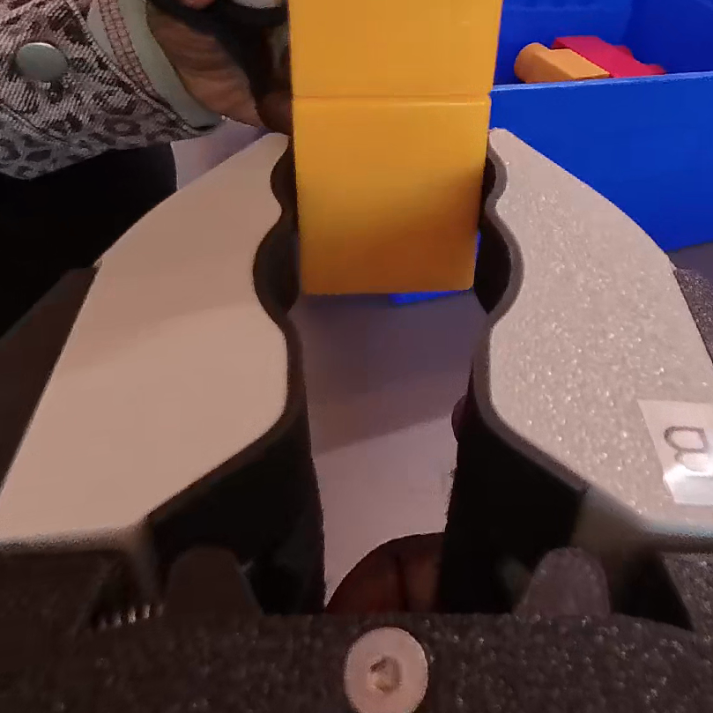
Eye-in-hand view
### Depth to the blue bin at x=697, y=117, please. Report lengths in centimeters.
25.8 centimeters.

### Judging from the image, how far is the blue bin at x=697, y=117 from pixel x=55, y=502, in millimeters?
269 millimeters.

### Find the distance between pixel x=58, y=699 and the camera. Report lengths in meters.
0.057 meters.

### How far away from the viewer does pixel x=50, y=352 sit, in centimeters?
8.4 centimeters.

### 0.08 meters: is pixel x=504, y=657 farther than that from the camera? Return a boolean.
False

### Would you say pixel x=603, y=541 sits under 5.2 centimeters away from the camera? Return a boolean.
False

